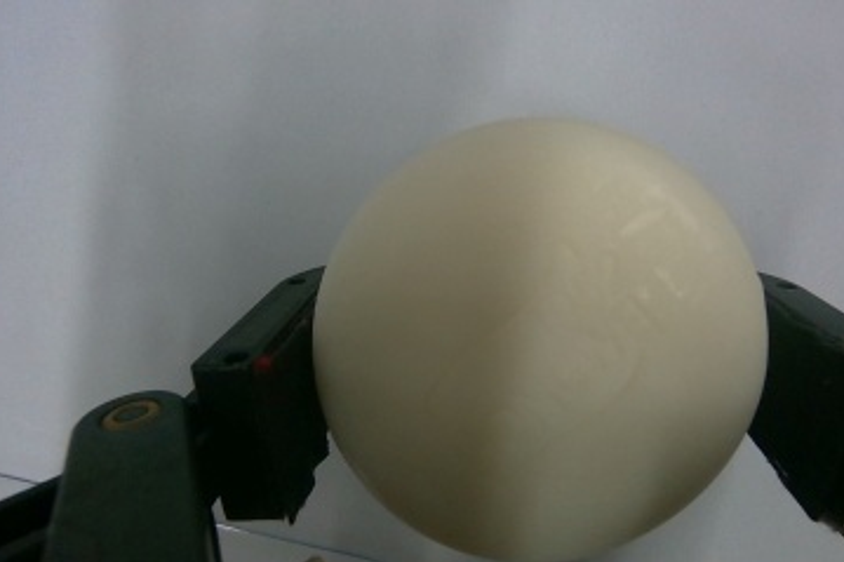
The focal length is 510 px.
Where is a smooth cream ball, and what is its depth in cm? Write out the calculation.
Location: (539, 325)
Edges: (380, 500), (697, 182)
Apparent size = √((697 - 380)² + (500 - 182)²) = 449 px
Physical size ≈ 6.4 cm
Depth = focal length · physical size / apparent size = 510 · 6.4 / 449 = 7.3 cm
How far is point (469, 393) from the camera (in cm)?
6.9
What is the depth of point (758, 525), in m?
0.112
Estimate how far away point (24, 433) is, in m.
0.115
